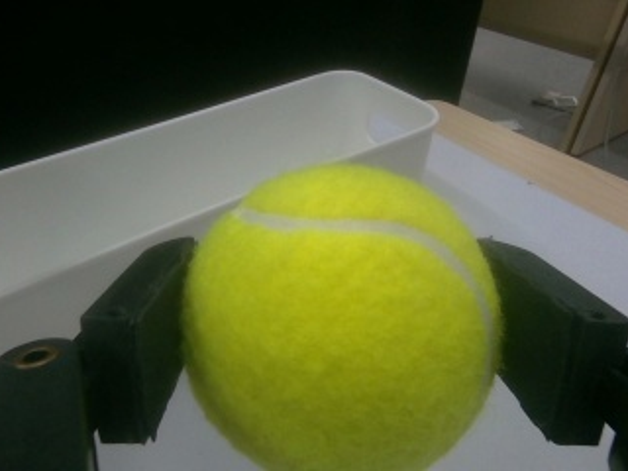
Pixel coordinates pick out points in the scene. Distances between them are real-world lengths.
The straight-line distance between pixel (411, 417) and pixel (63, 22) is 1123 millimetres.
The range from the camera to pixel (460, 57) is 1297 millimetres.
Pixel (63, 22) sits 902 millimetres from the camera.
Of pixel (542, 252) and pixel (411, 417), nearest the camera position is pixel (411, 417).
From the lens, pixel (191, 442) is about 202 millimetres away.
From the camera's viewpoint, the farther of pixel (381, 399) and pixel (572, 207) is pixel (572, 207).
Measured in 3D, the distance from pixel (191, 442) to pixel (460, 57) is 1359 millimetres.
